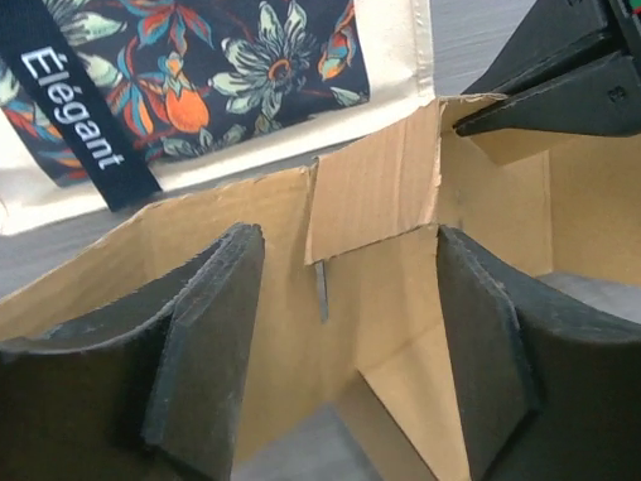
Checking alignment with the bag located at 208,41: does the arm go left or right?

Left.

How much farther forward along the tool axis is the bag located at 208,41 than the fingertips, in inches?

6.8 inches.

